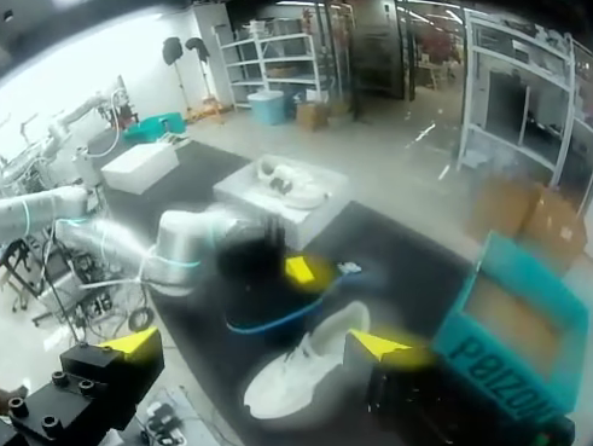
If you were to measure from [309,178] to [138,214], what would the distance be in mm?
748

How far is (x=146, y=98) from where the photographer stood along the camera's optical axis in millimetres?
3548

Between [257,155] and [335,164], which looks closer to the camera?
[335,164]

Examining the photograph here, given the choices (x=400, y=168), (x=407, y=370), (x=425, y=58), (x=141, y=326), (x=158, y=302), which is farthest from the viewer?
(x=425, y=58)

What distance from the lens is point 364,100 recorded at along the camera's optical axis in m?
4.617

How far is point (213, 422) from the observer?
2.819 ft

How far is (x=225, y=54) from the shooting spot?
4.181 m

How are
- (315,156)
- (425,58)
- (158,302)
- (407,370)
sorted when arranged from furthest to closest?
(425,58) > (315,156) > (158,302) > (407,370)

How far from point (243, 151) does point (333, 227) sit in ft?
8.965

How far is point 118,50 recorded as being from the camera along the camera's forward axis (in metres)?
2.729

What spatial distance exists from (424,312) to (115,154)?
2.084 metres

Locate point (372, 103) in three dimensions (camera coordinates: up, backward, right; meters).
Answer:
(2.336, -4.484, 1.561)

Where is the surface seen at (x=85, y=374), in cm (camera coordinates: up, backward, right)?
(-4.7, -4.8, -6.4)

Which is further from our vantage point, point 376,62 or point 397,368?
point 376,62

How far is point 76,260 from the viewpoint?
1520 millimetres

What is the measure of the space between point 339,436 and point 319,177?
2.452ft

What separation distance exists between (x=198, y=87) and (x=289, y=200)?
4631mm

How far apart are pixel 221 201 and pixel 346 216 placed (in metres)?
0.425

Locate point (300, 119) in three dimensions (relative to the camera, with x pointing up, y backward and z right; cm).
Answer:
(151.0, -351.0, 9.0)

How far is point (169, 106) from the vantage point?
3.985 meters

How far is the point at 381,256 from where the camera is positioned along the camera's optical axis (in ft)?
2.214

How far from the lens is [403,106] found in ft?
14.099

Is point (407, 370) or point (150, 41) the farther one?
point (150, 41)
